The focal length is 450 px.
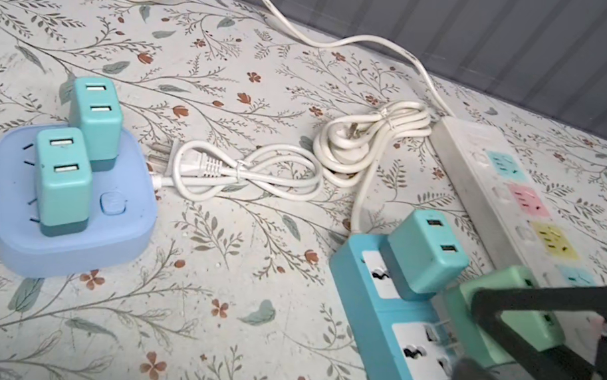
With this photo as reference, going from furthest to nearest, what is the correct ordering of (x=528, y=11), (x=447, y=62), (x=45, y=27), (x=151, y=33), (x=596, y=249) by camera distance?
(x=447, y=62) → (x=528, y=11) → (x=596, y=249) → (x=151, y=33) → (x=45, y=27)

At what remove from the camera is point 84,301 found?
26.2 centimetres

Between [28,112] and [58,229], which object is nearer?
[58,229]

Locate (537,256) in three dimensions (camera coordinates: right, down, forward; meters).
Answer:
(0.190, 0.048, 0.427)

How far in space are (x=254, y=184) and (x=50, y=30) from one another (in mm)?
241

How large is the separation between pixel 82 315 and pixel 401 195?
30.2 centimetres

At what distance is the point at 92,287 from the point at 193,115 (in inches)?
7.04

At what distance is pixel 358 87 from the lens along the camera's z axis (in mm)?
546

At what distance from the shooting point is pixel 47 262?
24.5 cm

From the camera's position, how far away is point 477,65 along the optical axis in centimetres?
68.9

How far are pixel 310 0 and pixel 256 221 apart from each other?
0.38 m

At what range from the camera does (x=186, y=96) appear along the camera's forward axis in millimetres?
409

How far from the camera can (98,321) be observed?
0.26 meters

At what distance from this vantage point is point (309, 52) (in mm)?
552

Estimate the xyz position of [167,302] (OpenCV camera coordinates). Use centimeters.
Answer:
(-8.9, 6.6, 28.5)

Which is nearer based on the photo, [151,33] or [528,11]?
[151,33]

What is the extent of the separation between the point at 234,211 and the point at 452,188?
247 mm

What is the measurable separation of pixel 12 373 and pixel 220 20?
0.41 metres

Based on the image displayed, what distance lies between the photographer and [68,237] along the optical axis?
0.25 meters

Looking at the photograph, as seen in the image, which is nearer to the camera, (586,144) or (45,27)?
(45,27)

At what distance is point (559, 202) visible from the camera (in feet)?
1.83

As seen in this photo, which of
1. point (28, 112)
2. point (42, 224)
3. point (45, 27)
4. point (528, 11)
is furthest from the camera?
point (528, 11)

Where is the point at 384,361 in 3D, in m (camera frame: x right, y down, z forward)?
(0.046, 0.097, 0.308)
